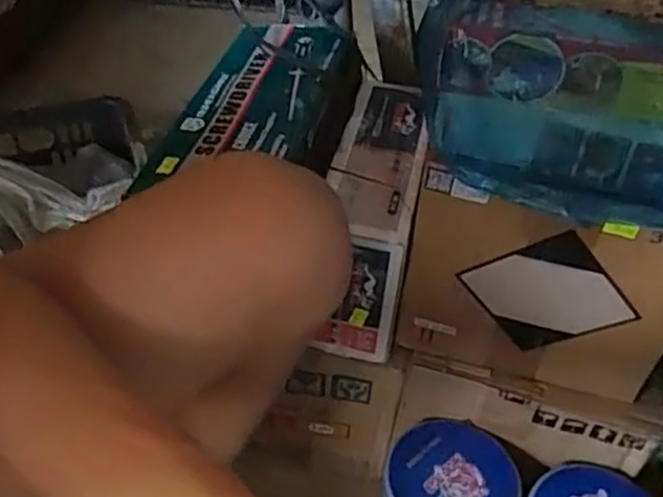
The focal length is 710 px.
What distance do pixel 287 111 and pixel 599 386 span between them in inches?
13.66

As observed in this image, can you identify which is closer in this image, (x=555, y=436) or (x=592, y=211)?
(x=592, y=211)

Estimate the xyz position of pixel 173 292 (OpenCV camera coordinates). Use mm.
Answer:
(-83, 23, 371)

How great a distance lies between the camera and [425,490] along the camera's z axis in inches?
24.00

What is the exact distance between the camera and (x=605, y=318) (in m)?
0.55

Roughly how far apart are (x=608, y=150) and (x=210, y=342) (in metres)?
0.27

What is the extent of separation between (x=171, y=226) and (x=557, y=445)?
1.395ft

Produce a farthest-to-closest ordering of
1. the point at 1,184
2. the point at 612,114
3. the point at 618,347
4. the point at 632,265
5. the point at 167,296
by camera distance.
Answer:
the point at 1,184
the point at 618,347
the point at 632,265
the point at 612,114
the point at 167,296

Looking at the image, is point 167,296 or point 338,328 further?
point 338,328

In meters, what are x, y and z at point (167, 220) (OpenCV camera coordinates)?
(-0.088, -0.015, 0.375)

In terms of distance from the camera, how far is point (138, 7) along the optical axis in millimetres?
1510

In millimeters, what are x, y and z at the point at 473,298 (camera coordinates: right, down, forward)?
(114, 40, 573)

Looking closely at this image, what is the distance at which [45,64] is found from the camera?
1294mm

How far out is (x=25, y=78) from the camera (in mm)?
1235

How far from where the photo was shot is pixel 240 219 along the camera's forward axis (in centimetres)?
38.1

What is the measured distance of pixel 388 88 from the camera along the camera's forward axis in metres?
0.69

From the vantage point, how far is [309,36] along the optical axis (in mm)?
682

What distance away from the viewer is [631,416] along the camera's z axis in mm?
600

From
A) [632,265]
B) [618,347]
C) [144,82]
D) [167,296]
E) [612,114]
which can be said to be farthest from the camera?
[144,82]

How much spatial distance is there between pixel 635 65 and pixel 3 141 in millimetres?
847

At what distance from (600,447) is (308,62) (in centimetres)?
42.6

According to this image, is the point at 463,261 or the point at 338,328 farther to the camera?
the point at 338,328

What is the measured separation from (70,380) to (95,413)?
0.068 feet
